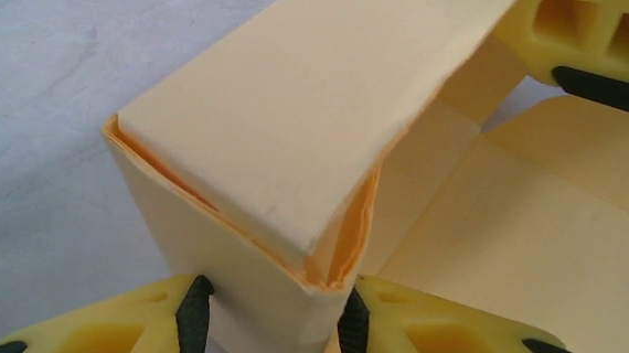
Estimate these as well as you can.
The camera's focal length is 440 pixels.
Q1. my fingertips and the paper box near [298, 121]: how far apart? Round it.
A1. 2 inches.

